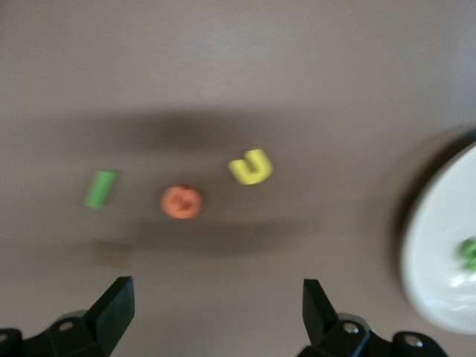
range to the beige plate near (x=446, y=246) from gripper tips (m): 0.219
